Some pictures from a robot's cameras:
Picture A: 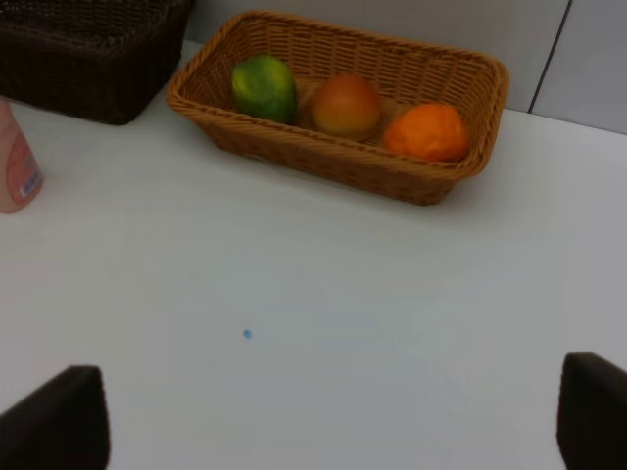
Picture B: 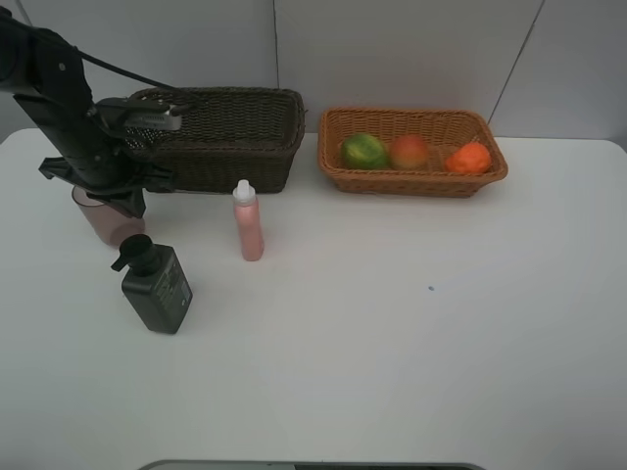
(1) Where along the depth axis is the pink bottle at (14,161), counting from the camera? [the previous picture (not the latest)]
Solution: approx. 478 millimetres
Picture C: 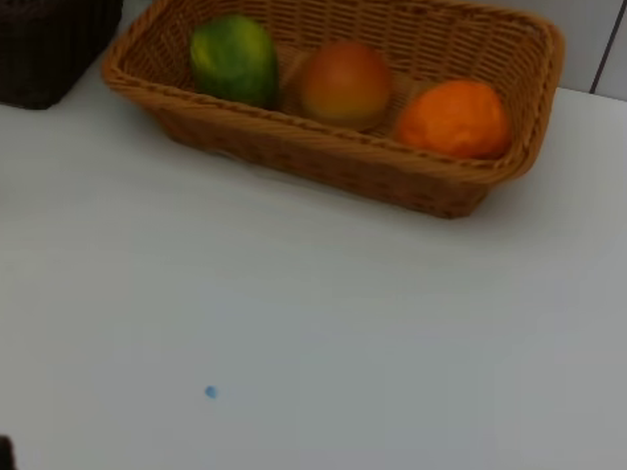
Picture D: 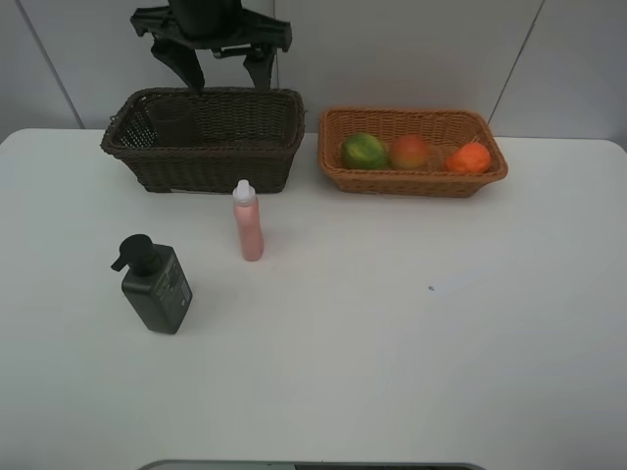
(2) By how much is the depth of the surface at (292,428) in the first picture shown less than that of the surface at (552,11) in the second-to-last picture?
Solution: 204 millimetres
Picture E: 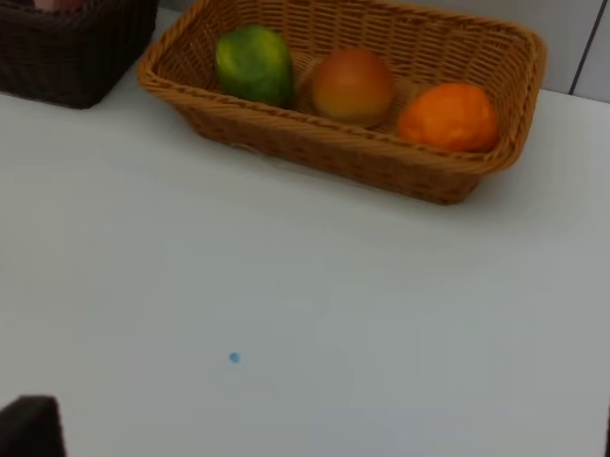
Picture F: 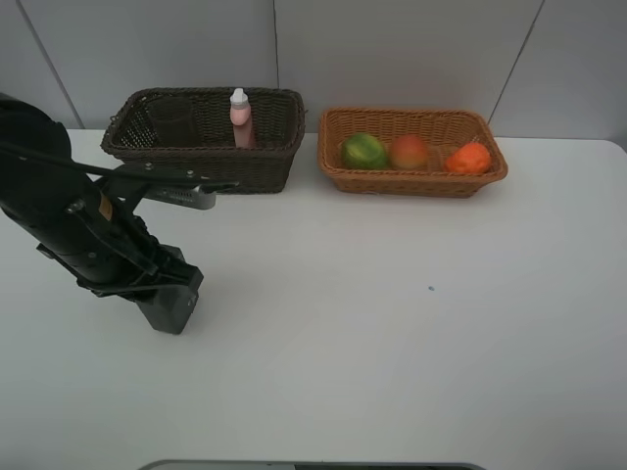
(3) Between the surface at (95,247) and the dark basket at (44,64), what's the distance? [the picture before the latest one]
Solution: approx. 158 millimetres
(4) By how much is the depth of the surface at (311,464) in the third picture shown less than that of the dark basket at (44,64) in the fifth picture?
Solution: 141 millimetres
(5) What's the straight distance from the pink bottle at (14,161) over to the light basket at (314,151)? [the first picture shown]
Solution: approx. 238 millimetres
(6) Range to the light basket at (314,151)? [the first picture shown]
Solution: approx. 496 millimetres
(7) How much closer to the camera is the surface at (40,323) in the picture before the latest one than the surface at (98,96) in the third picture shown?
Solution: 152 millimetres
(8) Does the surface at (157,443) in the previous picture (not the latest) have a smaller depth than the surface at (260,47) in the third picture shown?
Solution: yes
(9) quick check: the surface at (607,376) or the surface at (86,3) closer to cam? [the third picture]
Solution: the surface at (607,376)
